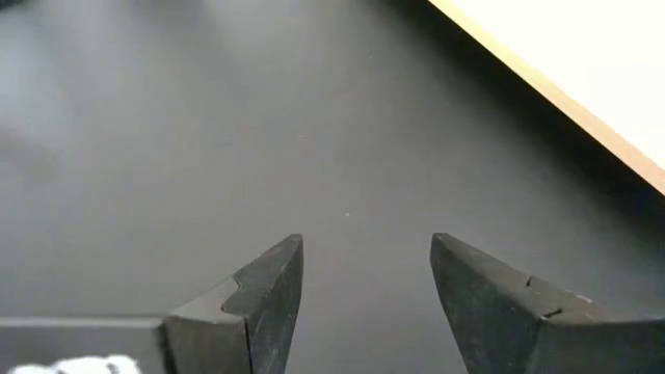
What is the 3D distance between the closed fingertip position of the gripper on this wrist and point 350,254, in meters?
0.09

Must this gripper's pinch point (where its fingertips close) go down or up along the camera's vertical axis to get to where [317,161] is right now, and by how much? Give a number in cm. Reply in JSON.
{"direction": "up", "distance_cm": 3.7}

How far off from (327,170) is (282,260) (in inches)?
5.60

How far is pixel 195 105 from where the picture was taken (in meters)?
0.27

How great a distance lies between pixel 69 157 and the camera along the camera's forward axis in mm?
268

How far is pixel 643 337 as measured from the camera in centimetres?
4.0

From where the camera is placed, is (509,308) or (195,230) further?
(195,230)

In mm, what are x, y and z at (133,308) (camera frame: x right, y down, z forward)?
(-125, 74, 207)

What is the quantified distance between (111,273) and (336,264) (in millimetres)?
150

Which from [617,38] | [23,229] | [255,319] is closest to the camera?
[255,319]

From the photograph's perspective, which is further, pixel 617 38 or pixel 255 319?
pixel 617 38

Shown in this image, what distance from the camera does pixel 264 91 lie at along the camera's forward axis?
0.26 metres

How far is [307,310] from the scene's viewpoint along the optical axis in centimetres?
18.8

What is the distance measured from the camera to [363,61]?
25.4 centimetres

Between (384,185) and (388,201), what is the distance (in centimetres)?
1.1

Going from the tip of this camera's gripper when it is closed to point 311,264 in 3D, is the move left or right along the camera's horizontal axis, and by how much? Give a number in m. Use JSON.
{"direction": "left", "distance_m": 0.024}

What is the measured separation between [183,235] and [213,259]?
0.03m

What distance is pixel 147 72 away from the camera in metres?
0.29

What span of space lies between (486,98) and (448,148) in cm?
4.6

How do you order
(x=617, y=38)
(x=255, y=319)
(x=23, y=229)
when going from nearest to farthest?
(x=255, y=319) → (x=617, y=38) → (x=23, y=229)

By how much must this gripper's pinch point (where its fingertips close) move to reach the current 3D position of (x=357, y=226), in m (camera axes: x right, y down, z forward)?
(0.004, 0.004, 0.093)

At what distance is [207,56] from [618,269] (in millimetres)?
321

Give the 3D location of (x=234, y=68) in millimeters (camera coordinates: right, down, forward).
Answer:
(-82, -100, 276)

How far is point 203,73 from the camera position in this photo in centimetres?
28.0

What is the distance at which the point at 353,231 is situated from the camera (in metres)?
0.20

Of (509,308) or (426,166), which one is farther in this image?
(426,166)

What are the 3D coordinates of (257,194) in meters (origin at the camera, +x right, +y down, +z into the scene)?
(-0.051, 0.004, 0.224)
